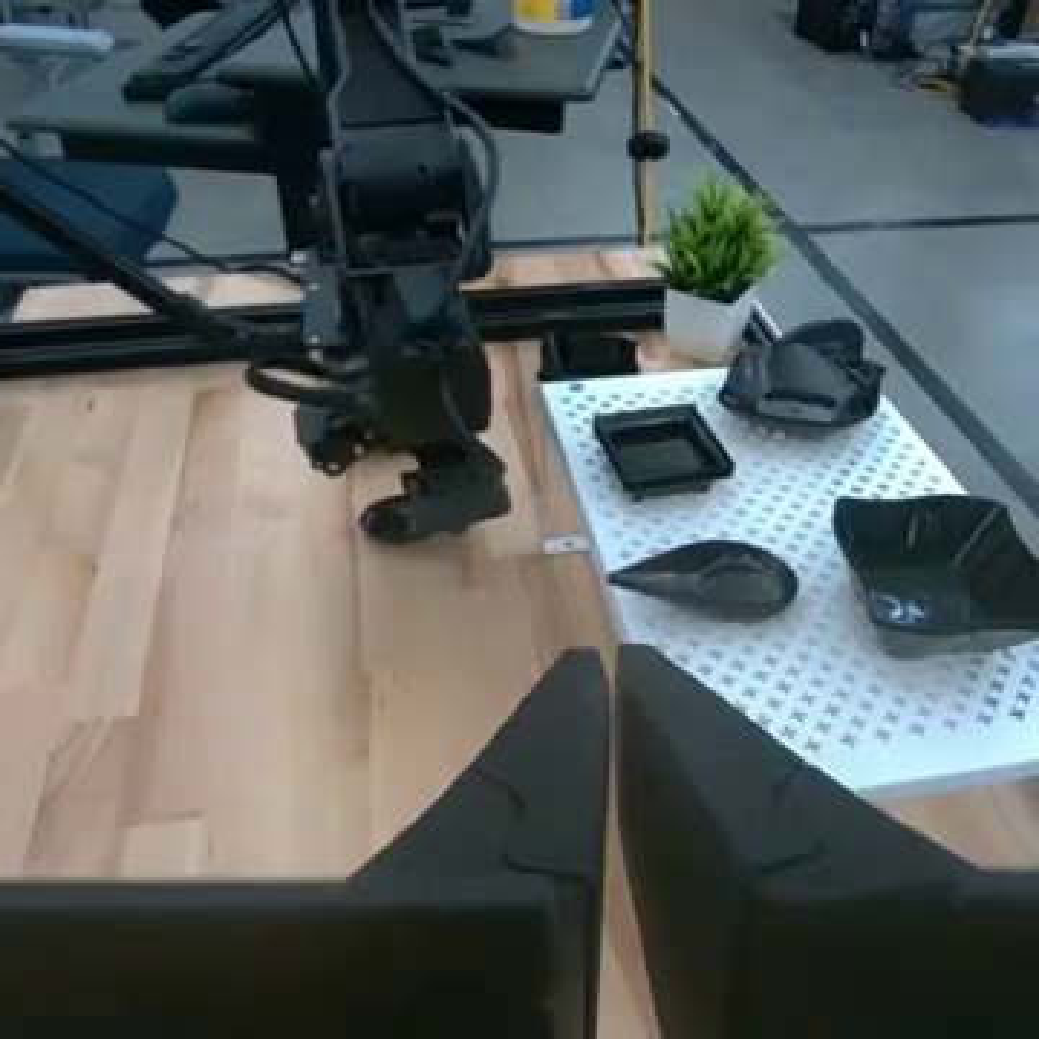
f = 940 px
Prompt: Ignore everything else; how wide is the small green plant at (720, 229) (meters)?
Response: 0.10

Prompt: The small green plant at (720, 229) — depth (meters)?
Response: 0.81

